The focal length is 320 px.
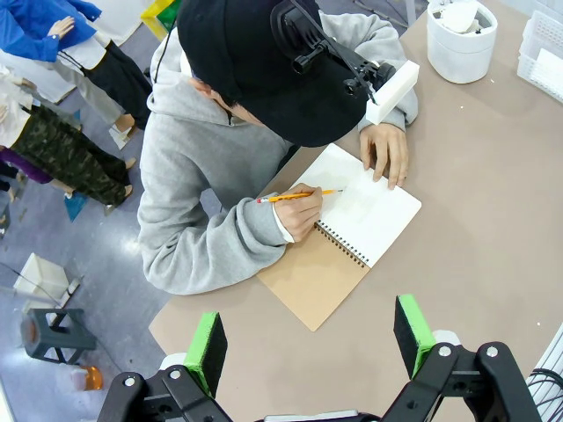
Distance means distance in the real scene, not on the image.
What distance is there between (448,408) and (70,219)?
101.73 inches

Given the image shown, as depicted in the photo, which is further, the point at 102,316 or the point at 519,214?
the point at 102,316

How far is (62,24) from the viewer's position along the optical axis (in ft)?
3.23

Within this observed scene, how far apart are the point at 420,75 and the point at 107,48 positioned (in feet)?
5.13

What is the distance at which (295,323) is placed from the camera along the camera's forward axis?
51.4 cm

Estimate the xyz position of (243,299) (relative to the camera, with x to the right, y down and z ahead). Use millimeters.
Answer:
(-69, 151, 557)

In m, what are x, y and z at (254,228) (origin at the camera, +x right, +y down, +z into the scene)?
(-0.042, 0.020, 0.500)

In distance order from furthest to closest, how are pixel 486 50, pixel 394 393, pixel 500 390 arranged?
pixel 486 50 > pixel 394 393 > pixel 500 390

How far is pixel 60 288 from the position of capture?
1.79m

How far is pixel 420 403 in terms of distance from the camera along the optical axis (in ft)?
0.24

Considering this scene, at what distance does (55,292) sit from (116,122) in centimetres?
125.8

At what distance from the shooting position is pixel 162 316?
0.60 meters

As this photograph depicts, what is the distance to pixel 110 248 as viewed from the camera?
187.9 cm

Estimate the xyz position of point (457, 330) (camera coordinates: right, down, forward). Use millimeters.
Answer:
(277, 180, 425)

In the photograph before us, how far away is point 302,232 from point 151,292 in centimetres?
145.1

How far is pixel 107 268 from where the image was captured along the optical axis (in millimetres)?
1831

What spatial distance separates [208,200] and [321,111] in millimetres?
1366

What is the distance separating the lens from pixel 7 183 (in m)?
2.59

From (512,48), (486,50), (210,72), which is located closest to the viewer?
(210,72)

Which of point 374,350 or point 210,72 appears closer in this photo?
point 210,72

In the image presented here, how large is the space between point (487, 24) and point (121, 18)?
351.9 cm

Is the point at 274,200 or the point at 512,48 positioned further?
the point at 512,48

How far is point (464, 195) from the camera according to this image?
485mm
